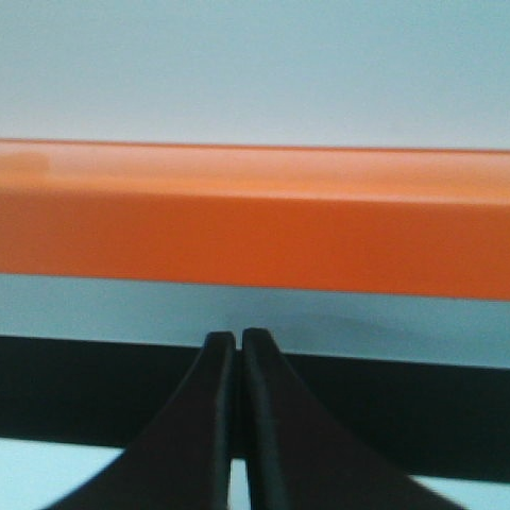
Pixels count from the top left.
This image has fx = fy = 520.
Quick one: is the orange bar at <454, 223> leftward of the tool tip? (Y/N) N
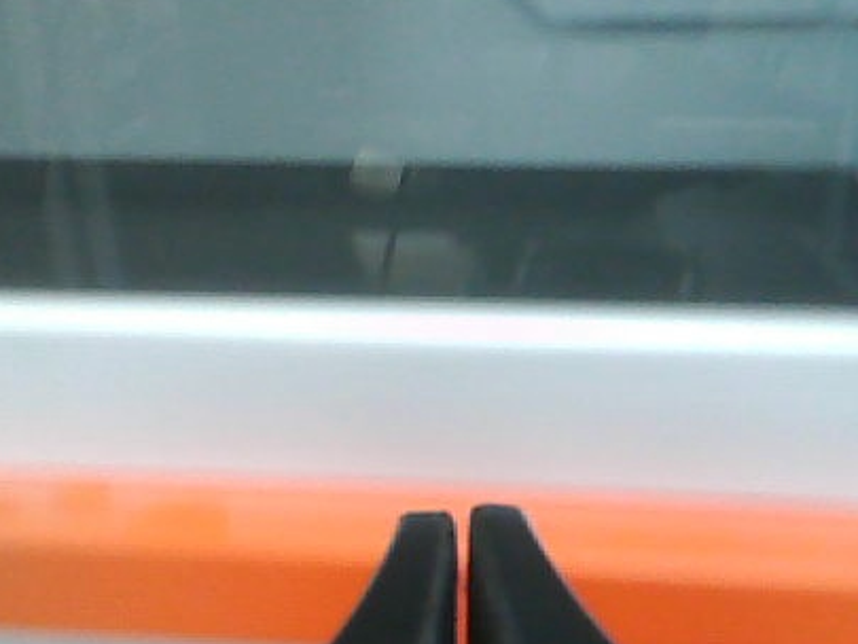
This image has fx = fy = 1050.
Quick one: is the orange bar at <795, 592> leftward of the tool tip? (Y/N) N
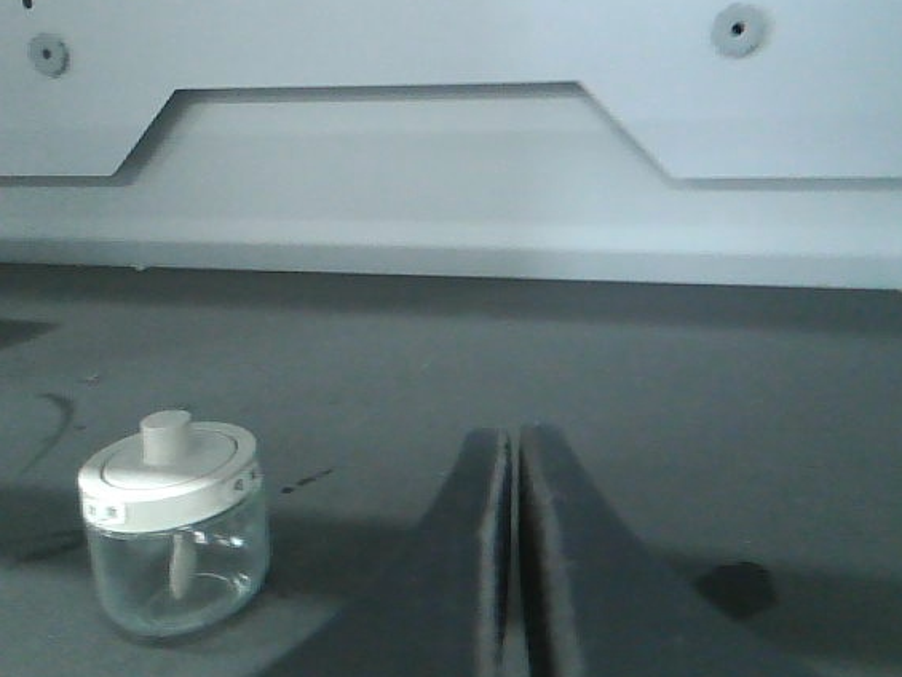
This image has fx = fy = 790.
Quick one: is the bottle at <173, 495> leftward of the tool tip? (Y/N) Y
